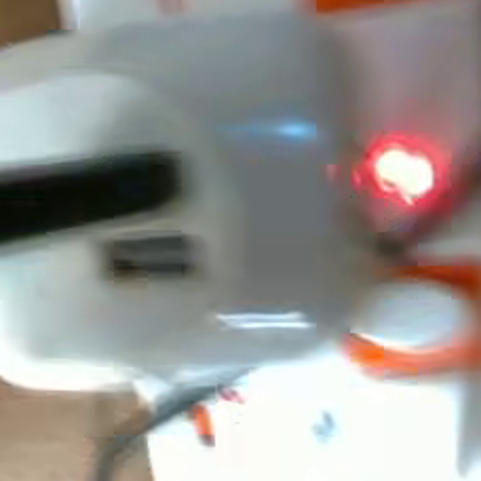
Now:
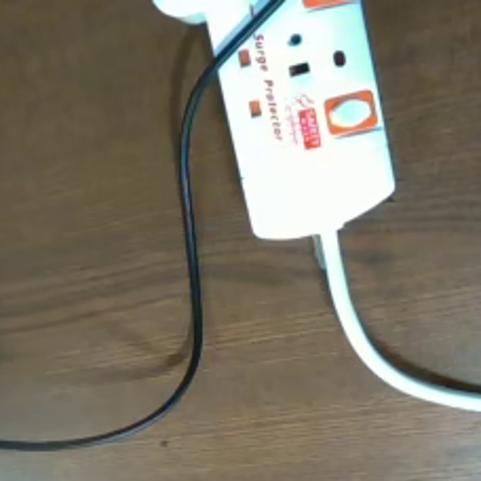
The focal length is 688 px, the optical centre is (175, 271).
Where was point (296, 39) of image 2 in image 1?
[328, 427]
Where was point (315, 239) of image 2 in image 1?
out of view
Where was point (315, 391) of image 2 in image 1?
out of view
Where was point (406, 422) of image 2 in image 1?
out of view
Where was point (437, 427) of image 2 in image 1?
out of view
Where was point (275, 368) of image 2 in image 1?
out of view
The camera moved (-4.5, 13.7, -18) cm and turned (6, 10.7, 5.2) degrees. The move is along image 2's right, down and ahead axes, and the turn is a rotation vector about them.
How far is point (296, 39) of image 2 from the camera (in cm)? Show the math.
In image 1: (328, 427)
Lens distortion: small
Without the rotation = (328, 427) rotated by (-6, -10.7, -5.2) degrees = (216, 491)
Shift in y = 491 − 39 = 452 px
Pixels from centre = 491 − 271 = 220 px
Depth = (focal length × move down − pixels from centre × move ahead) / shift = (688 × 13.7 − 220 × (-18)) / 452 = (9425.6 − (-3960)) / 452 = 13385.6 / 452 = 29.6 cm
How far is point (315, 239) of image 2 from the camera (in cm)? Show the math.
In image 1: out of view, so can't triangulate
Depth ≈ 33.3 cm
